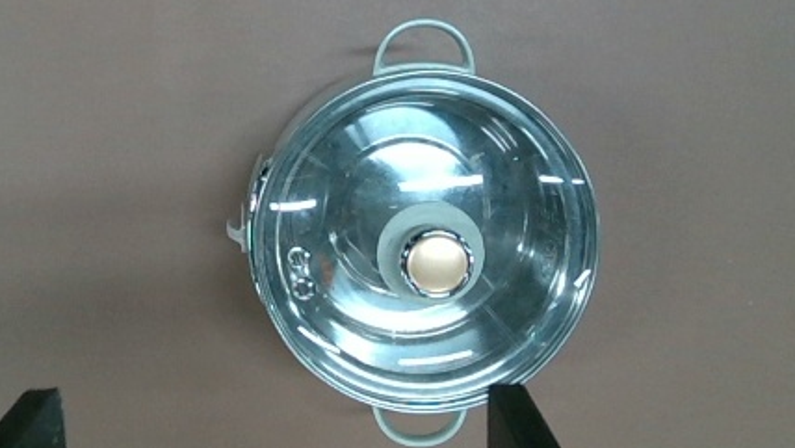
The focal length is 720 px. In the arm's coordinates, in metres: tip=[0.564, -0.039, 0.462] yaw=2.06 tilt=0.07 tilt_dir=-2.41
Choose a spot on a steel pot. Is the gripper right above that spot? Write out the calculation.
Steel pot: at (422, 248)
Spot straight below the gripper: (314, 186)
Gap right in the image ≈ 0.070 m
Gap up in the image ≈ -0.026 m
Image right, in the arm's axes = (cos(yaw), sin(yaw)) = (cos(2.06), sin(2.06)) = (-0.470, 0.883)
Image up, in the arm's axes = (-sin(yaw), cos(yaw)) = (-0.883, -0.470)
Move = gap right * image right + gap up * image up = 0.070 * (-0.470, 0.883) + (-0.026) * (-0.883, -0.470) = (-0.010, 0.074) m
Target = tip + move = (0.564, -0.039) + (-0.010, 0.074) = (0.554, 0.035) m
Distance to move = sqrt((-0.010)^2 + 0.074^2) = 0.075 m
Lined up (within 0.02 m)? 0.075 >= 0.02, so no
